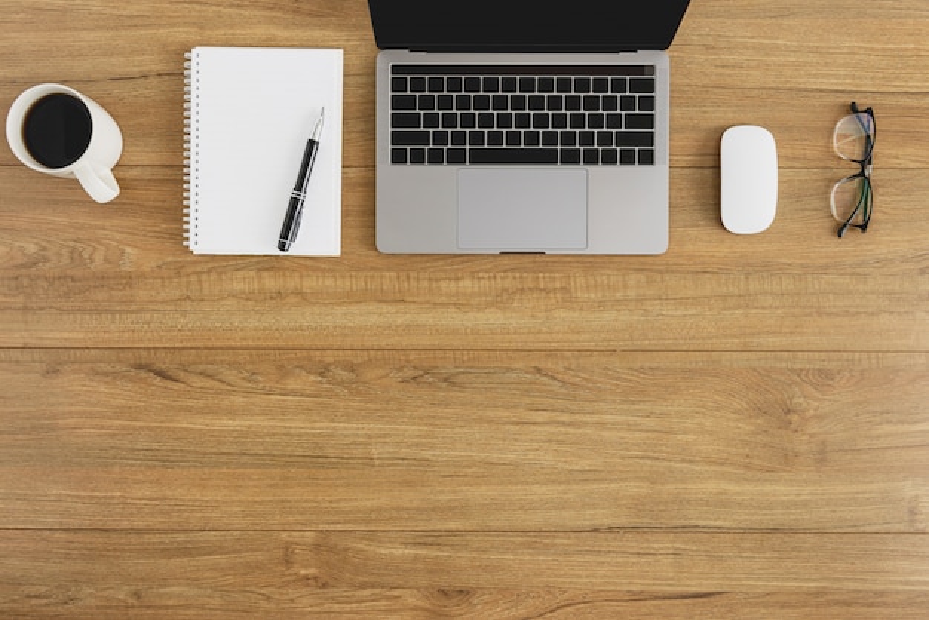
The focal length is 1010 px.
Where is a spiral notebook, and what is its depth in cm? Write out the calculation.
Location: (260, 149)
Edges: (255, 254), (264, 48)
Apparent size = sqrt((264 - 255)^2 + (254 - 48)^2) = 206 px
Physical size: about 21.3 cm
Depth = focal length * physical size / apparent size = 1010 * 21.3 / 206 = 104.4 cm
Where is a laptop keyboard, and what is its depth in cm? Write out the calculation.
Location: (521, 116)
Edges: (391, 116), (652, 116)
Apparent size = 652 - 391 = 261 px
Physical size: about 26.9 cm
Depth = focal length * physical size / apparent size = 1010 * 26.9 / 261 = 104.1 cm
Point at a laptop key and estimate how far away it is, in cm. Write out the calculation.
Location: (514, 155)
Edges: (469, 155), (557, 156)
Apparent size = sqrt((557 - 469)^2 + (156 - 155)^2) = 88 px
Physical size: about 9.0 cm
Depth = focal length * physical size / apparent size = 1010 * 9.0 / 88 = 103.3 cm
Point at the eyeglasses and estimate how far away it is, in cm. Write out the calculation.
Location: (859, 183)
Edges: (842, 236), (857, 104)
Apparent size = sqrt((857 - 842)^2 + (236 - 104)^2) = 133 px
Physical size: about 13.9 cm
Depth = focal length * physical size / apparent size = 1010 * 13.9 / 133 = 105.6 cm
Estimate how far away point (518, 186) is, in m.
1.044
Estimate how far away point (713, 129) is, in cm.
105.8
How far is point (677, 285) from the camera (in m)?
1.056
